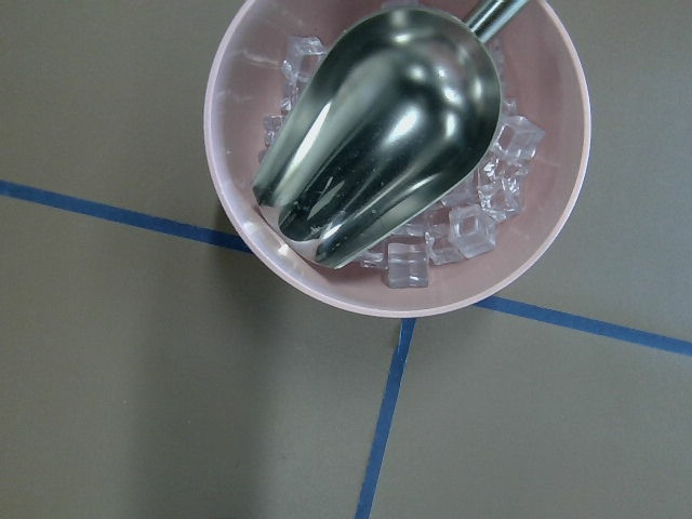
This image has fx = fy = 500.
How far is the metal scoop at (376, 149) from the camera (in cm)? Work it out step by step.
Physical size ≈ 15.2 cm
Edges: (307, 259), (459, 21)
Size in pixels = √((459 - 307)² + (259 - 21)²) = 282 px
Distance from the camera = focal length · physical size / size in pixels = 500 · 15.2 / 282 = 27.0 cm
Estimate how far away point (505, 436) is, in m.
0.36
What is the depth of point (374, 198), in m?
0.28
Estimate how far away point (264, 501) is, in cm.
35.3
